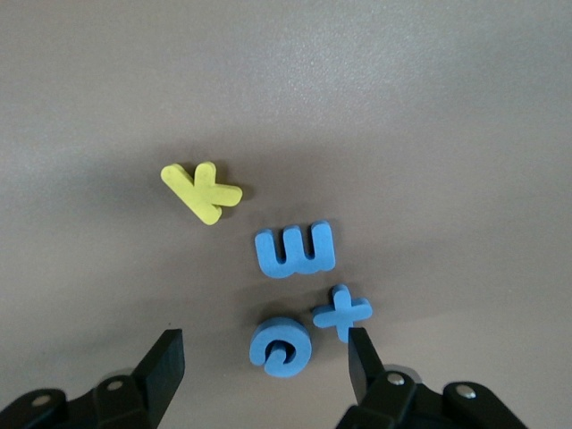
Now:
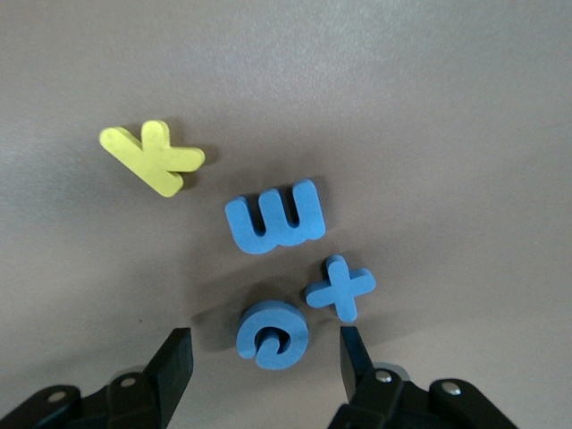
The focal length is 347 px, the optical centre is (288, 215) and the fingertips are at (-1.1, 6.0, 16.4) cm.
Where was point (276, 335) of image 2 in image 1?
[284, 347]
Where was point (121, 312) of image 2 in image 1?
[154, 314]
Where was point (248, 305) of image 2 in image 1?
[262, 319]
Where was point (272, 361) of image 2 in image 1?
[278, 369]
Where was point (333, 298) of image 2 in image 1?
[335, 321]
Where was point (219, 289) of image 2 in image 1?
[240, 303]
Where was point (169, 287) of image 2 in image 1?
[198, 297]
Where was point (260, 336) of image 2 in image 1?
[270, 347]
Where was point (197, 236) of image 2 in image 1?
[227, 258]
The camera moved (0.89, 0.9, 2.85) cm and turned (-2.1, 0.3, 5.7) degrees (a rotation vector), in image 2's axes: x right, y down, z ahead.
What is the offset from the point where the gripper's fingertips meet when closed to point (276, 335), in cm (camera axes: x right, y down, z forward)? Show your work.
Same point in image 1: (284, 347)
Lens distortion: small
Corrected for the turn = (284, 347) rotated by (2.1, -0.3, -5.7) degrees = (295, 332)
Disparity in x = 295 - 276 = 19 px
Pixels from centre = 295 - 288 = 7 px
Depth = (focal length * move right - pixels from centre * move ahead) / disparity = (347 * 0.89 - 7 * 2.85) / 19 = (308.83 - 19.95) / 19 = 288.88 / 19 = 15.2 cm
Right of the camera = (x - centre x) * depth / focal length = (276 - 288) * 15.2 / 347 = -0.5 cm
Down from the camera = (y - centre y) * depth / focal length = (335 - 215) * 15.2 / 347 = 5.3 cm
From the fingertips = (right, down, depth) - fingertips = (-0.5, 5.3, 15.2) - (-1.1, 6.0, 16.4) = (0.6, -0.7, -1.2) cm
Would the fingertips close on that exact spot? yes
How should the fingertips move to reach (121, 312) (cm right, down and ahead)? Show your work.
Same point in image 1: (154, 314)
Lens distortion: small
Corrected for the turn = (154, 314) rotated by (2.1, -0.3, -5.7) degrees = (163, 313)
Disparity in x = 163 - 121 = 42 px
Pixels from centre = 163 - 288 = -125 px
Depth = (focal length * move right - pixels from centre * move ahead) / disparity = (347 * 0.89 - (-125) * 2.85) / 42 = (308.83 - (-356.25)) / 42 = 665.08 / 42 = 15.8 cm
Right of the camera = (x - centre x) * depth / focal length = (121 - 288) * 15.8 / 347 = -7.6 cm
Down from the camera = (y - centre y) * depth / focal length = (312 - 215) * 15.8 / 347 = 4.4 cm
From the fingertips = (right, down, depth) - fingertips = (-7.6, 4.4, 15.8) - (-1.1, 6.0, 16.4) = (-6.5, -1.6, -0.6) cm
Would the fingertips close on that exact spot? no
